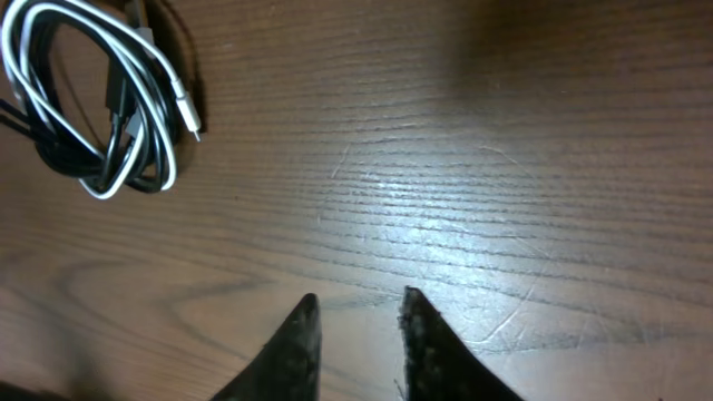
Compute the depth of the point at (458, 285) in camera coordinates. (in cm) About 17.2 cm
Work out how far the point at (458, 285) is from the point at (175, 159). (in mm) About 165 mm
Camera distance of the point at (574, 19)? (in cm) About 11.9 cm
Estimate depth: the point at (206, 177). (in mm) About 198 mm
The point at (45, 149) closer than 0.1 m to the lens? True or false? False
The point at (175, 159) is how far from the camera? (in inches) About 7.9 in
